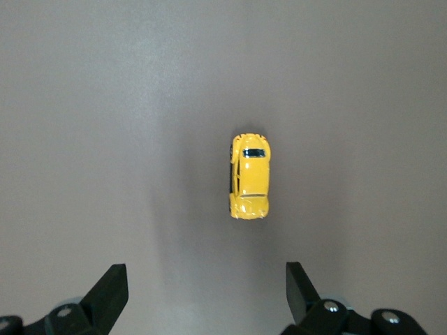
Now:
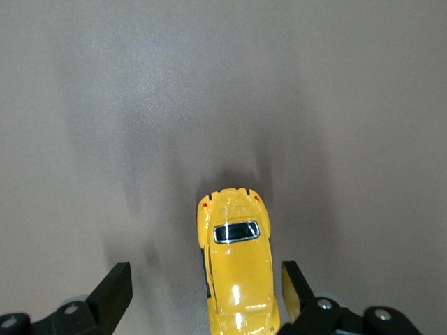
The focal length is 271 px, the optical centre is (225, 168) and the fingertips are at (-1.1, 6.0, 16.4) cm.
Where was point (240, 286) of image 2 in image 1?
[253, 180]
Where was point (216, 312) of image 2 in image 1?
[237, 195]
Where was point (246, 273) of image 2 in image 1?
[257, 174]
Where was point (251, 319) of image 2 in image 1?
[255, 202]
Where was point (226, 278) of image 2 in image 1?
[246, 174]
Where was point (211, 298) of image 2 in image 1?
[235, 189]
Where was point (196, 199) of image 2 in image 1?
[231, 137]
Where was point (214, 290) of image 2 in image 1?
[239, 182]
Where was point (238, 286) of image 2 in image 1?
[252, 180]
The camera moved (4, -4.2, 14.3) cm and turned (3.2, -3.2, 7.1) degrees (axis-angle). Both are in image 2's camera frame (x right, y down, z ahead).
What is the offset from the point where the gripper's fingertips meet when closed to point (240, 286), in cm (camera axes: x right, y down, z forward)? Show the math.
Match in image 1: (253, 180)
Lens distortion: small
Without the rotation = (253, 180) rotated by (-3.2, 3.2, -7.1) degrees = (271, 191)
Shift in y = 191 − 286 = -95 px
Pixels from centre = 191 − 168 = 23 px
Depth = (focal length × move down − pixels from centre × move ahead) / shift = (271 × (-4.2) − 23 × 14.3) / (-95) = (-1138.2 − 328.9) / (-95) = -1467.1 / (-95) = 15.4 cm
Right of the camera = (x − centre x) × depth / focal length = (240 − 225) × 15.4 / 271 = 0.9 cm
Down from the camera = (y − centre y) × depth / focal length = (286 − 168) × 15.4 / 271 = 6.7 cm
From the fingertips = (right, down, depth) − fingertips = (0.9, 6.7, 15.4) − (-1.1, 6.0, 16.4) = (2.0, 0.7, -1.0) cm
Would closing now pinch that exact spot? yes
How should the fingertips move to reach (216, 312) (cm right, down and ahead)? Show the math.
Match in image 1: (237, 195)
Lens distortion: small
Without the rotation = (237, 195) rotated by (-3.2, 3.2, -7.1) degrees = (257, 208)
Shift in y = 208 − 312 = -104 px
Pixels from centre = 208 − 168 = 40 px
Depth = (focal length × move down − pixels from centre × move ahead) / shift = (271 × (-4.2) − 40 × 14.3) / (-104) = (-1138.2 − 572) / (-104) = -1710.2 / (-104) = 16.4 cm
Right of the camera = (x − centre x) × depth / focal length = (216 − 225) × 16.4 / 271 = -0.5 cm
Down from the camera = (y − centre y) × depth / focal length = (312 − 168) × 16.4 / 271 = 8.7 cm
From the fingertips = (right, down, depth) − fingertips = (-0.5, 8.7, 16.4) − (-1.1, 6.0, 16.4) = (0.6, 2.7, 0.0) cm
Would closing now pinch that exact spot? no
